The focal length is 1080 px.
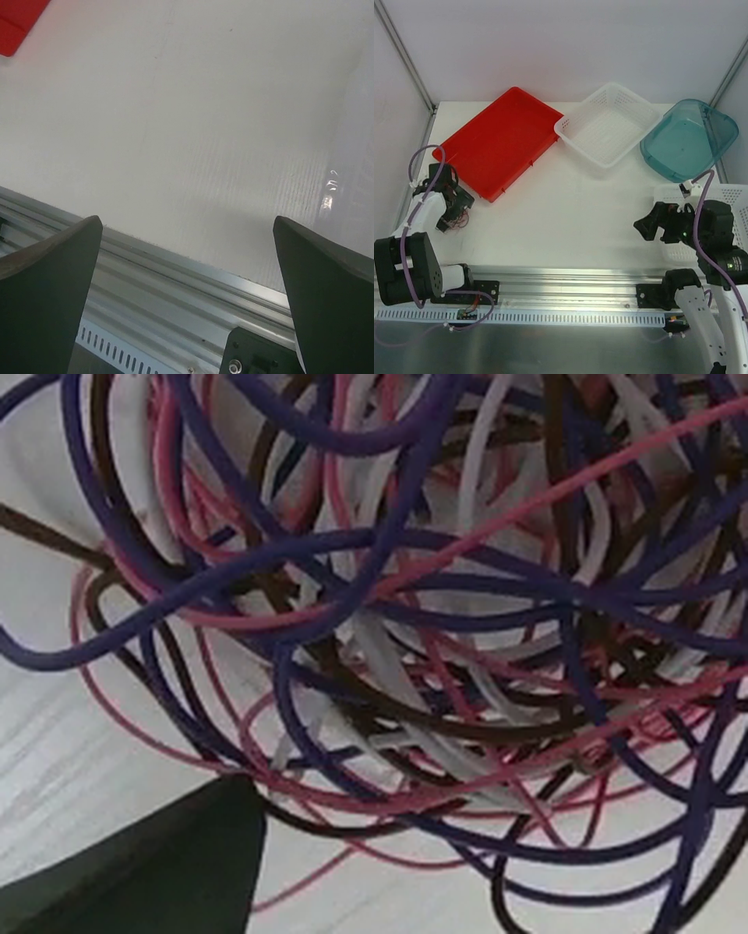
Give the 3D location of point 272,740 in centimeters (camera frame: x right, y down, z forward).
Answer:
(-1.7, 1.4, 17.6)

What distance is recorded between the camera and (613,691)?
0.467 ft

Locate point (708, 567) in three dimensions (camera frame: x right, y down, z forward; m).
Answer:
(0.043, -0.011, 0.137)

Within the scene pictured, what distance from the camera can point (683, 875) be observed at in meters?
0.18

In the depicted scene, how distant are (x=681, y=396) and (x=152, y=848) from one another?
83mm

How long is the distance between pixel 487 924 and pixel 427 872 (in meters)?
0.02

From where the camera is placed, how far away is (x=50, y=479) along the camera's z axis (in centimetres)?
16.8

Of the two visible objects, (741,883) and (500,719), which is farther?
(741,883)

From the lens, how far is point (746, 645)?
0.446 ft

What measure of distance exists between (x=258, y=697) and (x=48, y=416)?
0.168 ft

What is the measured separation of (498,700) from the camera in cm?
14.5

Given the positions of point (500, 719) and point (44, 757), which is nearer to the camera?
point (500, 719)

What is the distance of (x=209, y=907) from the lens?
0.13 metres

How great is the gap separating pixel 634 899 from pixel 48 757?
0.346ft

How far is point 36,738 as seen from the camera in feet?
0.63

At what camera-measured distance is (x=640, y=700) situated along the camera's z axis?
0.14m

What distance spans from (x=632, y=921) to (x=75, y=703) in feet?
0.35

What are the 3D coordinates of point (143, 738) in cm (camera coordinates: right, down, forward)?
(-3.7, 1.4, 17.9)

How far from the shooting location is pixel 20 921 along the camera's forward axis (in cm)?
9.9
